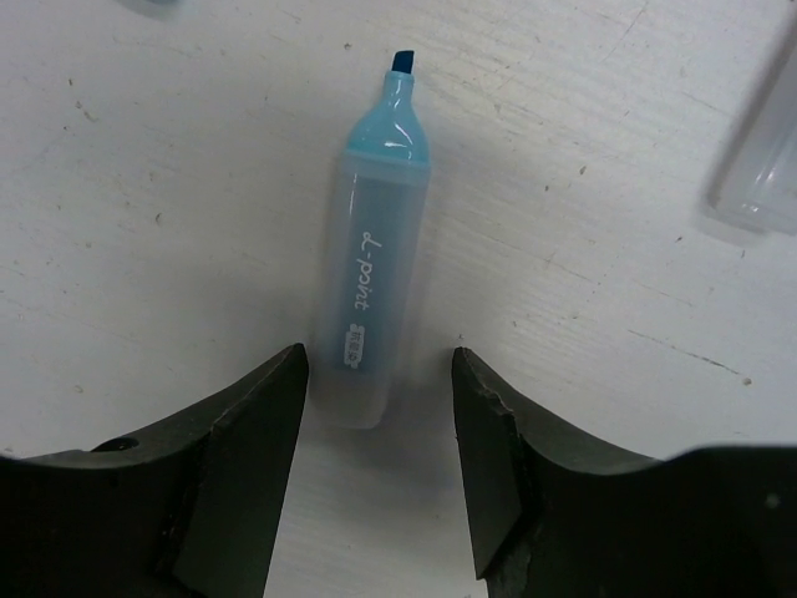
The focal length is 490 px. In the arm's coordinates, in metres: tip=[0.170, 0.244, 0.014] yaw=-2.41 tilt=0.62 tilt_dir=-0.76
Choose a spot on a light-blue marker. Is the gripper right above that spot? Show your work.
Light-blue marker: pixel (382, 180)
Spot straight below the gripper: (378, 360)
Error right in the picture ≈ 0.003 m
Error up in the picture ≈ 0.054 m
Picture right, in the arm's axes = (cos(yaw), sin(yaw)) = (cos(-2.41), sin(-2.41)) = (-0.744, -0.668)
Picture up, in the arm's axes = (-sin(yaw), cos(yaw)) = (0.668, -0.744)
Move = error right × picture right + error up × picture up = 0.003 × (-0.744, -0.668) + 0.054 × (0.668, -0.744) = (0.034, -0.042) m
New position = tip + move = (0.170, 0.244) + (0.034, -0.042) = (0.204, 0.202) m
Distance to move = √(0.034² + (-0.042)²) = 0.054 m
Lined up (within 0.02 m)? 0.054 ≥ 0.02, so no
